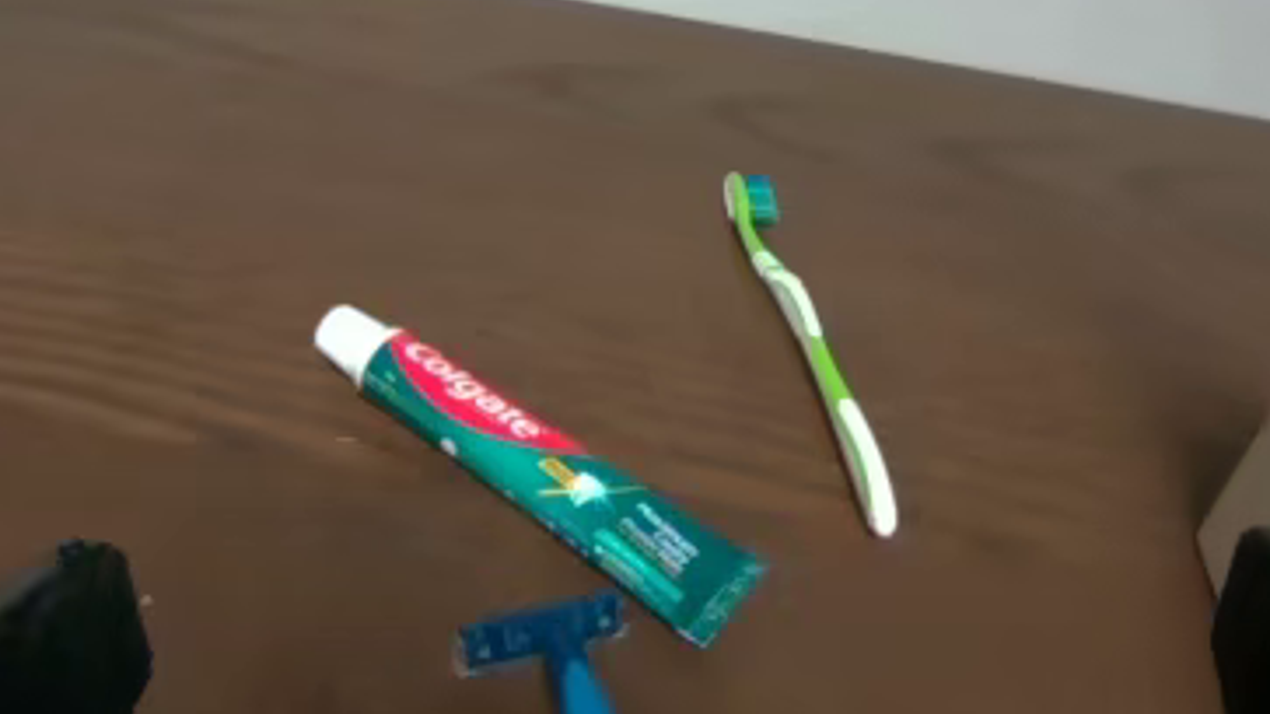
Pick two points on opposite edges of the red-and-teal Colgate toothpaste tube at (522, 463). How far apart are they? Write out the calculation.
True size ≈ 14.5 cm
Edge pixels: (319, 325), (733, 606)
Size in pixels = √((733 - 319)² + (606 - 325)²) = 500 px
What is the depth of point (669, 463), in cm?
34.0
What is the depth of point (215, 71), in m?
0.49
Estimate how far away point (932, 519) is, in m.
0.34
